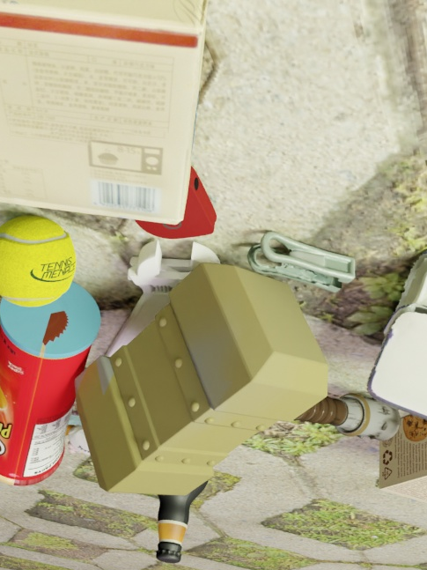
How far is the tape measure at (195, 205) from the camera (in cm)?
53.3
